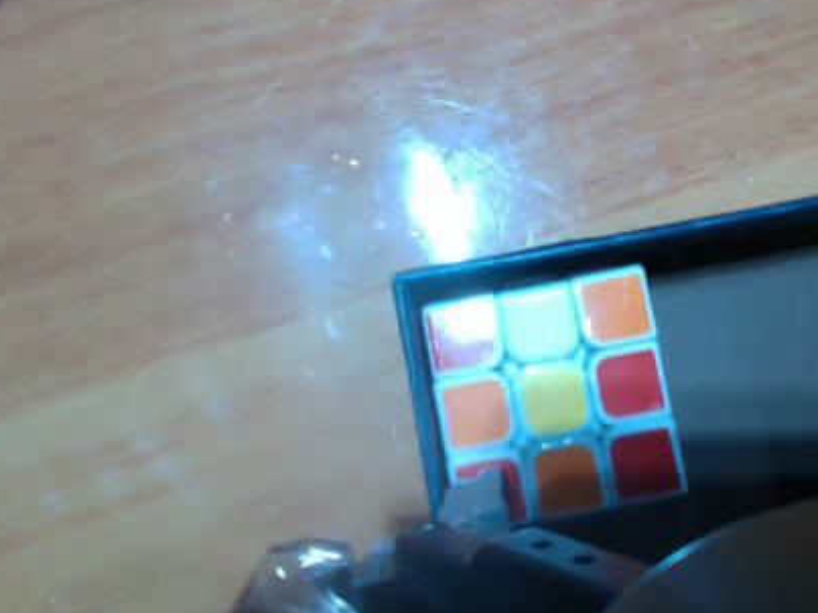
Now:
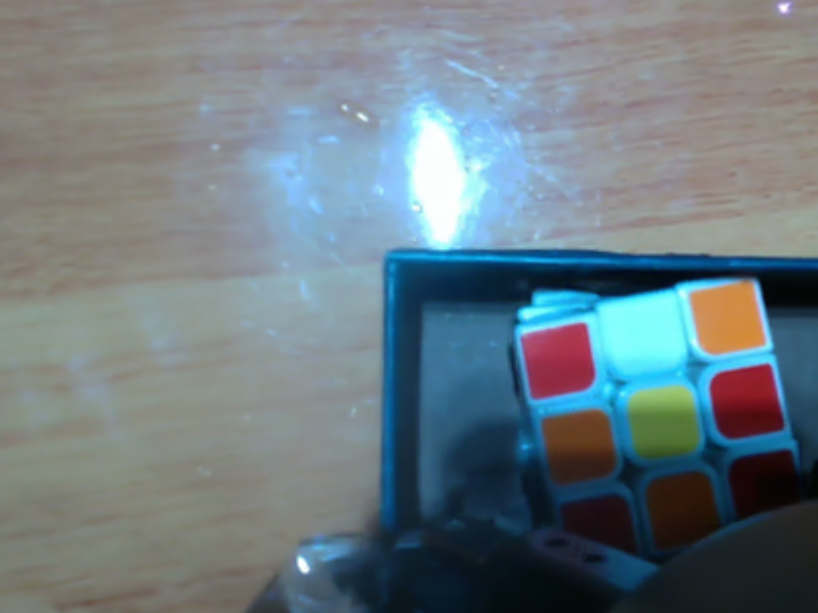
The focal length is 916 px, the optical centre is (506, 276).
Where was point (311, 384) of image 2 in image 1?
[354, 412]
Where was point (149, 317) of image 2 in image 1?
[197, 380]
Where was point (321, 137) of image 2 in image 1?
[320, 188]
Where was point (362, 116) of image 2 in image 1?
[353, 162]
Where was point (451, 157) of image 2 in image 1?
[440, 181]
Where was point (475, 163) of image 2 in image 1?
[463, 182]
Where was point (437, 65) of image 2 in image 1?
[412, 102]
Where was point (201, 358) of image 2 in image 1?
[251, 407]
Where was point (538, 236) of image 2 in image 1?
[532, 236]
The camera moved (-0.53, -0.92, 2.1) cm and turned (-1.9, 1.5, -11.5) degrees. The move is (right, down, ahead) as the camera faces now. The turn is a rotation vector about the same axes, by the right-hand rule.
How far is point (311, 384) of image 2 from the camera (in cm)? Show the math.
Match in image 1: (354, 412)
Lens distortion: small
With the camera's turn undone = (354, 412) rotated by (1.9, -1.5, 11.5) degrees = (309, 346)
Shift in y = 346 − 384 = -38 px
Pixels from centre = 346 − 276 = 70 px
Depth = (focal length × move down − pixels from centre × move ahead) / shift = (916 × (-0.92) − 70 × 2.1) / (-38) = (-842.72 − 147) / (-38) = -989.72 / (-38) = 26.0 cm
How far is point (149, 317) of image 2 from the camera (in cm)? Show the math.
Match in image 1: (197, 380)
Lens distortion: small
With the camera's turn undone = (197, 380) rotated by (1.9, -1.5, 11.5) degrees = (159, 284)
Shift in y = 284 − 317 = -33 px
Pixels from centre = 284 − 276 = 8 px
Depth = (focal length × move down − pixels from centre × move ahead) / shift = (916 × (-0.92) − 8 × 2.1) / (-33) = (-842.72 − 16.8) / (-33) = -859.52 / (-33) = 26.0 cm
